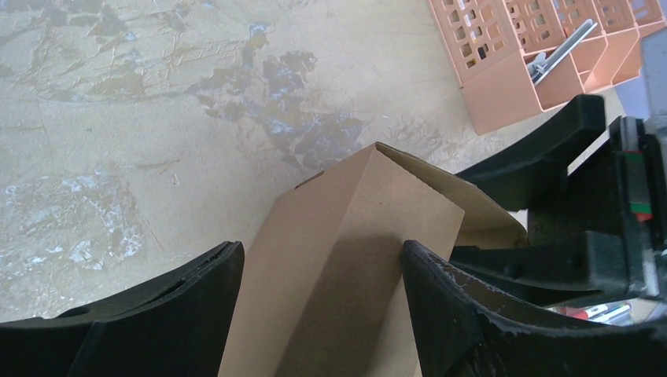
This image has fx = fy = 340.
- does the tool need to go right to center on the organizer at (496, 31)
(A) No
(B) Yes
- B
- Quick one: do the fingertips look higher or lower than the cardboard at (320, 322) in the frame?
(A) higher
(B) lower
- A
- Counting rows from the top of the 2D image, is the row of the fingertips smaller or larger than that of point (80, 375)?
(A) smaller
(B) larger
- A
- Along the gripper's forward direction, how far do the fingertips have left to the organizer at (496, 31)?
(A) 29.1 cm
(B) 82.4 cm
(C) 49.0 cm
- A
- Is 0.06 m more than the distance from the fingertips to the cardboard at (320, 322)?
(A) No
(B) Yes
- B
